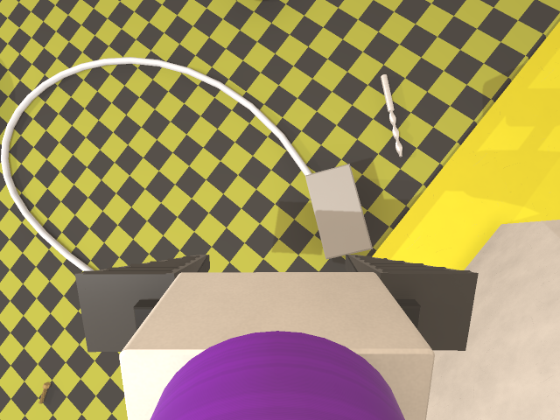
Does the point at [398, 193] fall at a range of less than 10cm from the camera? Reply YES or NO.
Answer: NO
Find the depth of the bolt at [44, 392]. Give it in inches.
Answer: About 10.1in
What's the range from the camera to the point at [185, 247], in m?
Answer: About 0.251m
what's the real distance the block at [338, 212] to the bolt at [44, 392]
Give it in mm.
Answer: About 294mm
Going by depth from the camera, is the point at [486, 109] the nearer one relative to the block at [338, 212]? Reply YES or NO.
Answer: NO
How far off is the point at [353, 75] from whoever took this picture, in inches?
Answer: About 9.5in
